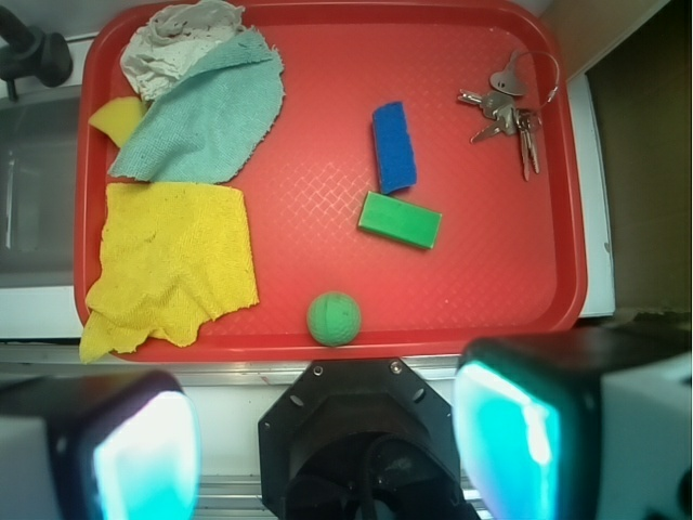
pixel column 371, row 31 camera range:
301 millimetres
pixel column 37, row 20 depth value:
280 millimetres
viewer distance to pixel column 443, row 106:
296 millimetres
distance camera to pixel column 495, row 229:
290 millimetres
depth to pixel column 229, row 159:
288 millimetres
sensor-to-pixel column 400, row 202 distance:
281 millimetres
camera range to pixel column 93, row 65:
281 millimetres
